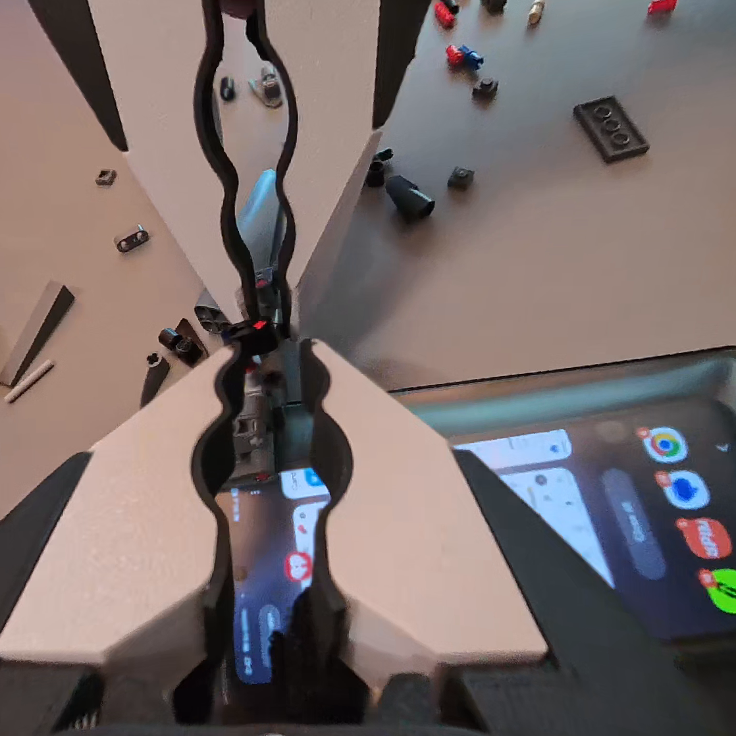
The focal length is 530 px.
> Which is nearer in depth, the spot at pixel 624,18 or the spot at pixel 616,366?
the spot at pixel 616,366
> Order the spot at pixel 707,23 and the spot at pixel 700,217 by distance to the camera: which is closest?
the spot at pixel 700,217
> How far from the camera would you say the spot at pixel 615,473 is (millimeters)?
165mm
